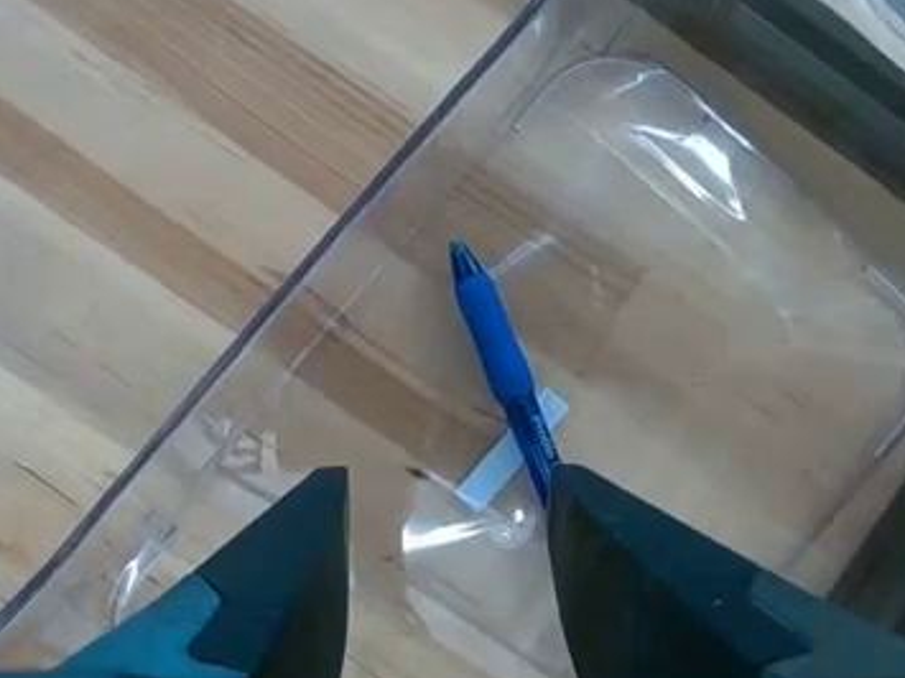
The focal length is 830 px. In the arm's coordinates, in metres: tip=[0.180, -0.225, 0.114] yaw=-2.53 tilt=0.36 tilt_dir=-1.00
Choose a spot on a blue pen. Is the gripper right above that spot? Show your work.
Blue pen: at (480, 304)
Spot straight below the gripper: (409, 422)
Offset right in the image ≈ 0.019 m
Offset up in the image ≈ 0.033 m
Image right, in the arm's axes = (cos(yaw), sin(yaw)) = (cos(-2.53), sin(-2.53)) = (-0.819, -0.574)
Image up, in the arm's axes = (-sin(yaw), cos(yaw)) = (0.574, -0.819)
Move = offset right * image right + offset up * image up = 0.019 * (-0.819, -0.574) + 0.033 * (0.574, -0.819) = (0.003, -0.038) m
Goal = tip + move = (0.180, -0.225) + (0.003, -0.038) = (0.183, -0.263) m
Distance to move = sqrt(0.003^2 + (-0.038)^2) = 0.038 m
Lined up (within 0.02 m)? 0.038 >= 0.02, so no
